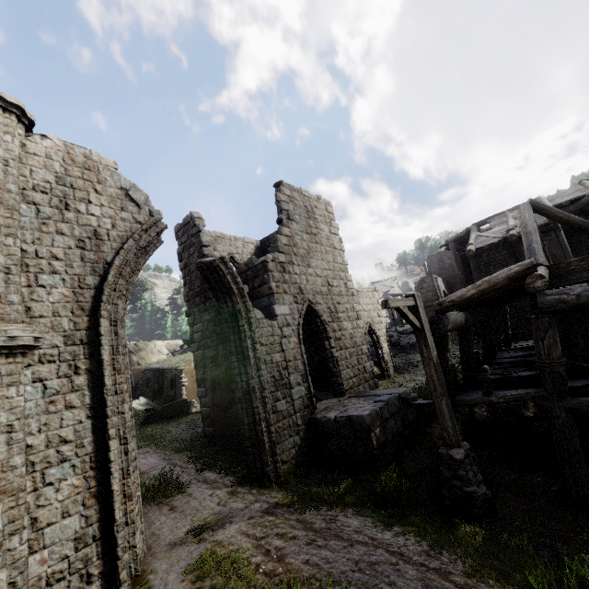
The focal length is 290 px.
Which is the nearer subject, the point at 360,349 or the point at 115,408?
the point at 115,408

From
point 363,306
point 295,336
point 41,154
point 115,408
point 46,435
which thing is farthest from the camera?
point 363,306

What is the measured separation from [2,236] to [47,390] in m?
2.95

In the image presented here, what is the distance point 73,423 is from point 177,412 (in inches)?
545

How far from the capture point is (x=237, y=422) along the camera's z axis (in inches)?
464

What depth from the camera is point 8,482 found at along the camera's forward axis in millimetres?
4664

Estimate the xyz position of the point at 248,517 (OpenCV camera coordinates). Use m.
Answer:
(-1.08, 5.20, 6.86)

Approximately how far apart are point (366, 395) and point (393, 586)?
703cm

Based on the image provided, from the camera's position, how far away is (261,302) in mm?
10898

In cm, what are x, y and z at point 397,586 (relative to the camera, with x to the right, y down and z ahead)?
(160, 456, 459)

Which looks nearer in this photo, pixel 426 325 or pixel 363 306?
pixel 426 325

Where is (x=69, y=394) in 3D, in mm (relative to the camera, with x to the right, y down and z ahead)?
(-4316, 1915, 5648)

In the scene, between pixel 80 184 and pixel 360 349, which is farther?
pixel 360 349

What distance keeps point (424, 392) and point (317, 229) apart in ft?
30.1

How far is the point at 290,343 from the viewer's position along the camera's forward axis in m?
10.6

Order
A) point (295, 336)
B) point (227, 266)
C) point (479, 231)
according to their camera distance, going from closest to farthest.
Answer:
point (227, 266) < point (295, 336) < point (479, 231)

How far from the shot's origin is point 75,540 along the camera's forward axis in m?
5.14

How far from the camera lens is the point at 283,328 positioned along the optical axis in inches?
415

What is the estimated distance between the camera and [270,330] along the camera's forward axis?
10.1 metres

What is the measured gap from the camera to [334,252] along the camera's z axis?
14852 mm

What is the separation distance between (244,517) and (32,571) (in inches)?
150

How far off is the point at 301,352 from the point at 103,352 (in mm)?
6442

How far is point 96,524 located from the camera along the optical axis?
5.40 meters
